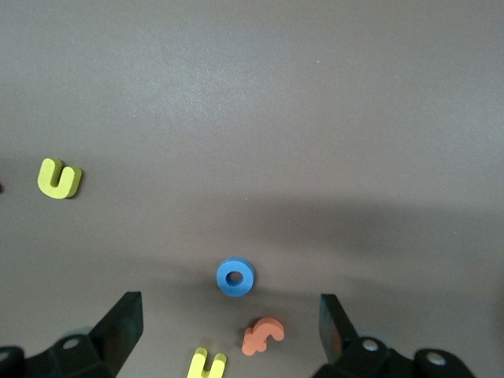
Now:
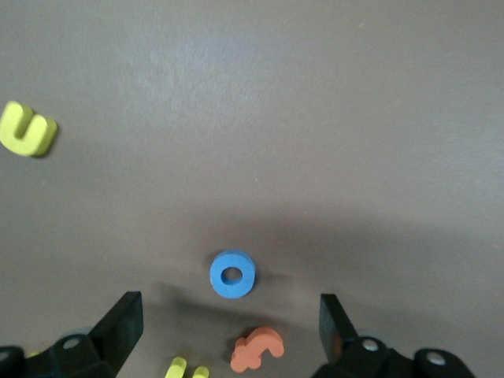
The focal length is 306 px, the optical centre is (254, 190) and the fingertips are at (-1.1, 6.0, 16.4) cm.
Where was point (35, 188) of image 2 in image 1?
[71, 223]
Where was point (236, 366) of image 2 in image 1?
[247, 351]
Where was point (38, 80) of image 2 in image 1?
[64, 137]
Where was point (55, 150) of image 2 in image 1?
[83, 191]
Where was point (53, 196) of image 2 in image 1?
[86, 228]
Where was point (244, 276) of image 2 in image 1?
[245, 278]
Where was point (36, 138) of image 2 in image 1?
[67, 184]
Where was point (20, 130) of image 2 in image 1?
[55, 179]
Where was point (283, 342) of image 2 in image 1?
[284, 329]
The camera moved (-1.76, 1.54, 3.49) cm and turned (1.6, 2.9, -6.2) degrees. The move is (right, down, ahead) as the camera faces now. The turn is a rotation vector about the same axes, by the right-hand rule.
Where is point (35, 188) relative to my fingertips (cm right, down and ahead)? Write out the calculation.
In image 1: (71, 223)
Lens distortion: small
With the camera's turn undone = (71, 223) rotated by (-1.6, -2.9, 6.2) degrees = (46, 211)
Shift in y = 211 - 188 = 23 px
Pixels from centre = 211 - 190 = 21 px
Depth = (focal length * move down - pixels from centre * move ahead) / shift = (306 * 1.54 - 21 * 3.49) / 23 = (471.24 - 73.29) / 23 = 397.95 / 23 = 17.3 cm
Right of the camera = (x - centre x) * depth / focal length = (35 - 254) * 17.3 / 306 = -12.4 cm
Down from the camera = (y - centre y) * depth / focal length = (188 - 190) * 17.3 / 306 = -0.1 cm
From the fingertips = (right, down, depth) - fingertips = (-12.4, -0.1, 17.3) - (-1.1, 6.0, 16.4) = (-11.3, -6.1, 0.9) cm
Between the fingers? no
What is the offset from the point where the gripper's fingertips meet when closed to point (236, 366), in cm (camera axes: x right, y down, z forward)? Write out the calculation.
In image 1: (247, 351)
Lens distortion: small
With the camera's turn undone = (247, 351) rotated by (-1.6, -2.9, 6.2) degrees = (213, 360)
Shift in x = 213 - 236 = -23 px
Pixels from centre = 213 - 254 = -41 px
Depth = (focal length * move right - pixels from centre * move ahead) / shift = (306 * (-1.76) - (-41) * 3.49) / (-23) = (-538.56 - (-143.09)) / (-23) = -395.47 / (-23) = 17.2 cm
Right of the camera = (x - centre x) * depth / focal length = (236 - 254) * 17.2 / 306 = -1.0 cm
Down from the camera = (y - centre y) * depth / focal length = (366 - 190) * 17.2 / 306 = 9.9 cm
From the fingertips = (right, down, depth) - fingertips = (-1.0, 9.9, 17.2) - (-1.1, 6.0, 16.4) = (0.1, 3.9, 0.8) cm
Between the fingers? no
